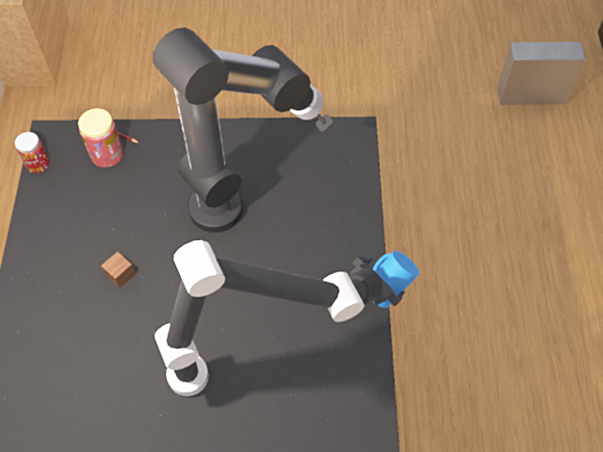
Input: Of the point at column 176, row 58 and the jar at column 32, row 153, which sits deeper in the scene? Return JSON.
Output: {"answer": "jar at column 32, row 153"}
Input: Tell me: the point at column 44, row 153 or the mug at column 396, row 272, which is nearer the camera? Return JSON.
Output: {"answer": "mug at column 396, row 272"}
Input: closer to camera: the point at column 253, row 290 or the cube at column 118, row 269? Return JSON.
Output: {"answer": "point at column 253, row 290"}
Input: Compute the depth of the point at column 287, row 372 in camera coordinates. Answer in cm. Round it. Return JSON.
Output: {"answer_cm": 178}
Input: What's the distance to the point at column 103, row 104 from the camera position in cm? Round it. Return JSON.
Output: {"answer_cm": 339}
